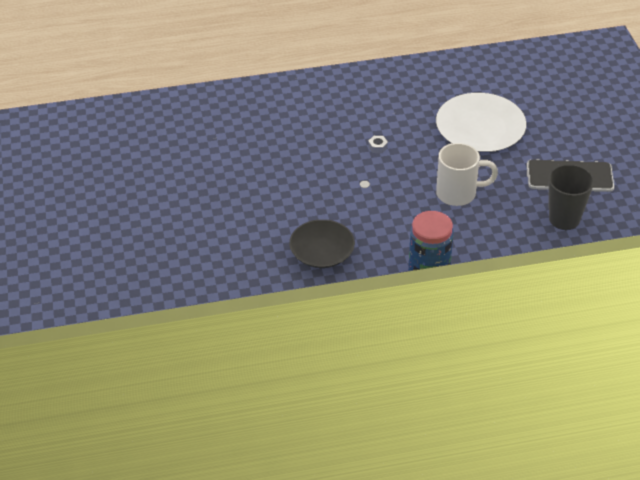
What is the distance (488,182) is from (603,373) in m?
0.715

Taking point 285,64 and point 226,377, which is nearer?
point 226,377

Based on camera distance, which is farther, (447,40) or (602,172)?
(447,40)

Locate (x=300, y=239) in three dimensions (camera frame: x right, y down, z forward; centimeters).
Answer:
(-3.5, -0.1, 233.2)

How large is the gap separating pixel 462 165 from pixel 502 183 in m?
0.087

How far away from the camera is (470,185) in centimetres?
238.1

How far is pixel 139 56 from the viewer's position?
4.204 meters

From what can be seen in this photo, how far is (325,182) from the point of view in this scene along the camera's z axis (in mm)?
2457

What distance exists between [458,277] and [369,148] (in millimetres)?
993

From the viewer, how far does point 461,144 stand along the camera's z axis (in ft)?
7.853

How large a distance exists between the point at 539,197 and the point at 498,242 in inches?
5.73

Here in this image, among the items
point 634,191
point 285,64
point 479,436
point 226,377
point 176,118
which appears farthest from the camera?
point 285,64

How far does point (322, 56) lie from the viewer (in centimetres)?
419.4

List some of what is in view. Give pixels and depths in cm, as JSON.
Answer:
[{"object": "plate", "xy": [481, 121], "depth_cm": 256.9}, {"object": "jar", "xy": [430, 241], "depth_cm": 217.3}]

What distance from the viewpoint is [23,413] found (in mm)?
1573

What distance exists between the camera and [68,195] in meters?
2.440

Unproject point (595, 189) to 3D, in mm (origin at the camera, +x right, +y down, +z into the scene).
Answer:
(516, -95, 2427)

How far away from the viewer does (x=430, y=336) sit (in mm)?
1625
